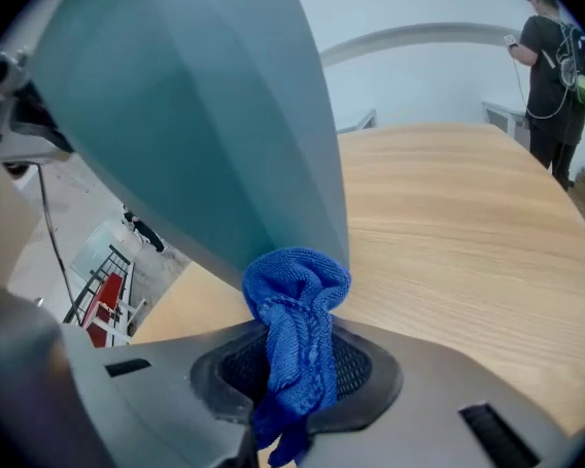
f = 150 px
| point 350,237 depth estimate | 8.2 inches. |
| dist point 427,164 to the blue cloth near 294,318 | 15.5 inches. |
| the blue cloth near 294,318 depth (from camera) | 3.2 inches. |
